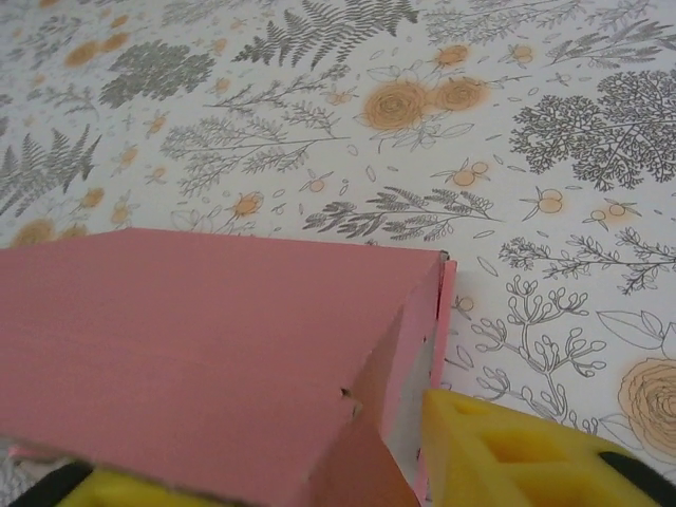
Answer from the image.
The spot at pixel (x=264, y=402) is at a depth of 7 cm.
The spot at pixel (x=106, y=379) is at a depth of 8 cm.
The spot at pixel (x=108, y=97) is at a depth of 38 cm.
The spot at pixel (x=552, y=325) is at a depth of 19 cm.
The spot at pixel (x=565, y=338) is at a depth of 18 cm.
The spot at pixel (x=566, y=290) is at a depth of 19 cm.
